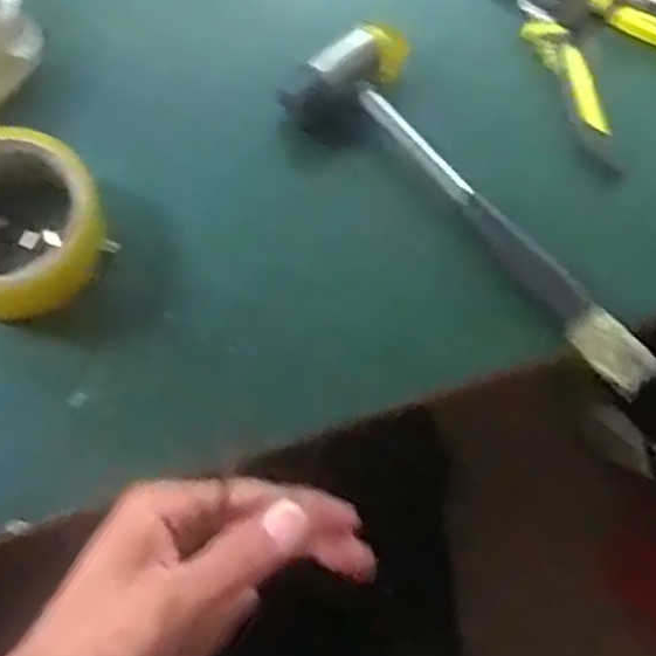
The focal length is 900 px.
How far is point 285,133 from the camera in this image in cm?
51.9

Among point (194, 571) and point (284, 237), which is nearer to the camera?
point (194, 571)

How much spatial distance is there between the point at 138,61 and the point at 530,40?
0.238 meters

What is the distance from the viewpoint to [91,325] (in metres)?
0.484

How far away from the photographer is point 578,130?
1.718ft

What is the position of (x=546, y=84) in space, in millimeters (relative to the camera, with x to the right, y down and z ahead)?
(132, -147, 539)

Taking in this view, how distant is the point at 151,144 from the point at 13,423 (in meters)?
0.176

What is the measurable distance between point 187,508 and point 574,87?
0.336m

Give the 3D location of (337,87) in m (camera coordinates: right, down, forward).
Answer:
(0.005, -0.137, 0.506)

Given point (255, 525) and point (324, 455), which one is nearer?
point (255, 525)

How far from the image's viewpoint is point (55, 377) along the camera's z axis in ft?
1.562

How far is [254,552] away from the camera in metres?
0.340

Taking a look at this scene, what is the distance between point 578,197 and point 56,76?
0.322 meters

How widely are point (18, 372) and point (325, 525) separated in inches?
7.80

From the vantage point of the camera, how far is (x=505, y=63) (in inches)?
21.46

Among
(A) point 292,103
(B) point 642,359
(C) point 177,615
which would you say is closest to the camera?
(C) point 177,615

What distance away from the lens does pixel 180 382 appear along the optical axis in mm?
495

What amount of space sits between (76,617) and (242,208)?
246mm

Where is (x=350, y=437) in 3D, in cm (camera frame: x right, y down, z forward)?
(1.1, 5.7, 47.3)

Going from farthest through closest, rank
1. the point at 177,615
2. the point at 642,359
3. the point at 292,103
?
the point at 292,103, the point at 642,359, the point at 177,615

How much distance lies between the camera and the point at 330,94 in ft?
1.663

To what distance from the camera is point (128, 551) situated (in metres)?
0.347

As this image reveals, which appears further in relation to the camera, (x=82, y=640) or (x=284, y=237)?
(x=284, y=237)
